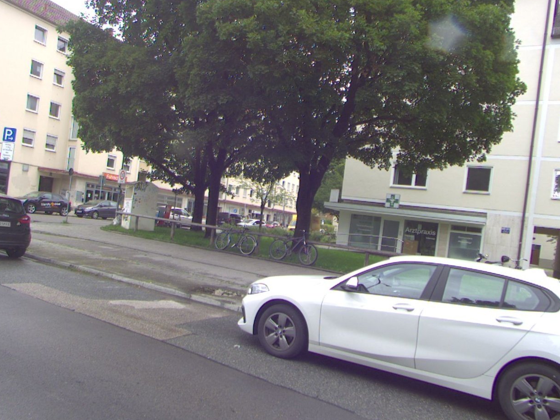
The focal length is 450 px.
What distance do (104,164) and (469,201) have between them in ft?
101

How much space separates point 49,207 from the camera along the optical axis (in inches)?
1158

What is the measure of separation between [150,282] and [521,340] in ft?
22.3

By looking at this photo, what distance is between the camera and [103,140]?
21.4m

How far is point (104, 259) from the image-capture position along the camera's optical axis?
37.0 ft

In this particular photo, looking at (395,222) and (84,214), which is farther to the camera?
(84,214)

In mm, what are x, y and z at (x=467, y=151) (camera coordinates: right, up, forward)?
(6154, 1844, 15356)

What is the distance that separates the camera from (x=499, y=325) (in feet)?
14.6

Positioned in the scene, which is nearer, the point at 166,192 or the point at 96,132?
the point at 96,132

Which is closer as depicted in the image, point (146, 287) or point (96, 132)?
point (146, 287)

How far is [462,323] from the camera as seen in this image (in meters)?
4.58

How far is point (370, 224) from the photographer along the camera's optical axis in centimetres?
2866

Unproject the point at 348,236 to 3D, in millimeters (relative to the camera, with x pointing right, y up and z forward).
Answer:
(4362, -1628, 29212)

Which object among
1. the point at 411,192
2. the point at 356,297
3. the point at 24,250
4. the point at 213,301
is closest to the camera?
the point at 356,297

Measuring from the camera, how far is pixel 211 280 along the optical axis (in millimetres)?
10204

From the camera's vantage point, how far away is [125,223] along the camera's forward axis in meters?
19.8

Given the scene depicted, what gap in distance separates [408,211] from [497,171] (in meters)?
5.12

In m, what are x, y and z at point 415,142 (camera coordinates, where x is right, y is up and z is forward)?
(5.95, 2.85, 20.45)

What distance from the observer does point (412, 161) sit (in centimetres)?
1830

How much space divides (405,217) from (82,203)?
90.2ft

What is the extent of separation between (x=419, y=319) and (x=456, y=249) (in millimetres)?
23411

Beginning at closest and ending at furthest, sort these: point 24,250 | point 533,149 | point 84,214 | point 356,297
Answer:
point 356,297
point 24,250
point 533,149
point 84,214

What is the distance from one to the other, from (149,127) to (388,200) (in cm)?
1506
